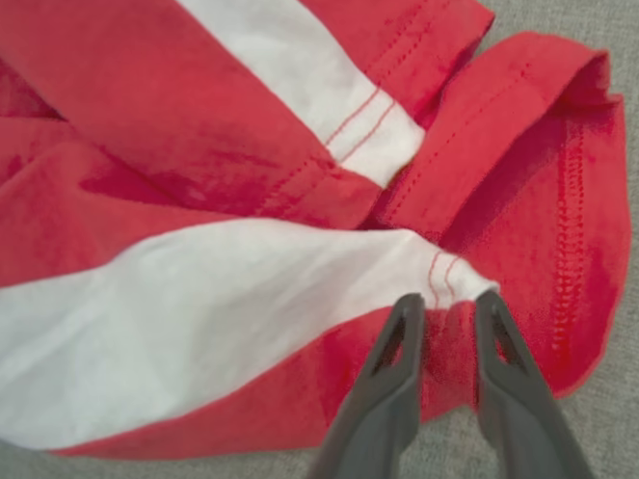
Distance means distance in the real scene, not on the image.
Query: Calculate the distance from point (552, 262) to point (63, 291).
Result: Roughly 4.6 inches.
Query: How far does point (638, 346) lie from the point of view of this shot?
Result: Roughly 4.1 inches.
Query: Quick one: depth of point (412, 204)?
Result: Roughly 4.5 inches.
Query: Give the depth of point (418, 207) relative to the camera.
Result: Roughly 4.5 inches.
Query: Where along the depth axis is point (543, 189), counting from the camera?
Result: Roughly 4.9 inches.
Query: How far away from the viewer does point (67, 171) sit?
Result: Roughly 4.7 inches.
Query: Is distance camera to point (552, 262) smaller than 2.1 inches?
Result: No.
